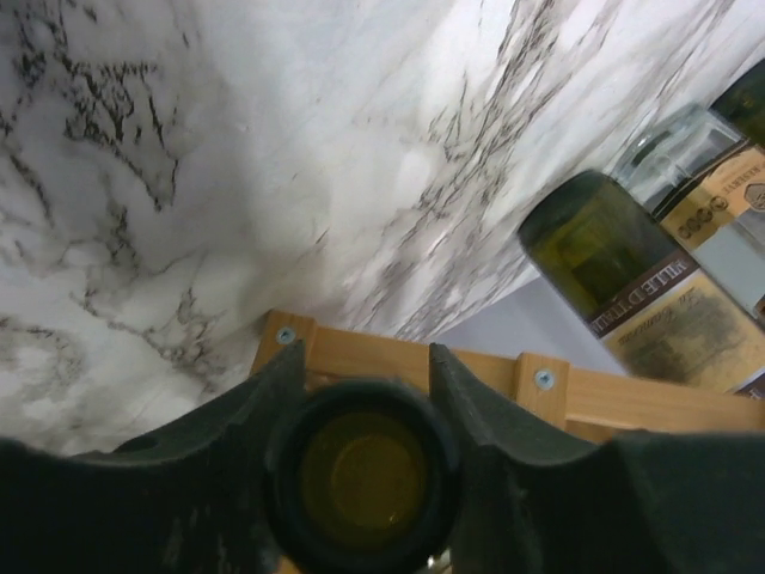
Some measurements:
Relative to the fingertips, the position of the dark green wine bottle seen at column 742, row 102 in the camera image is higher.
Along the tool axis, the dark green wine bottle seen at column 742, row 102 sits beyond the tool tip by 9 inches.
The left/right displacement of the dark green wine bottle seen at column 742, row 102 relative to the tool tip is 10 inches right.
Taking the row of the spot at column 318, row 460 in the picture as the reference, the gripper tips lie above it.
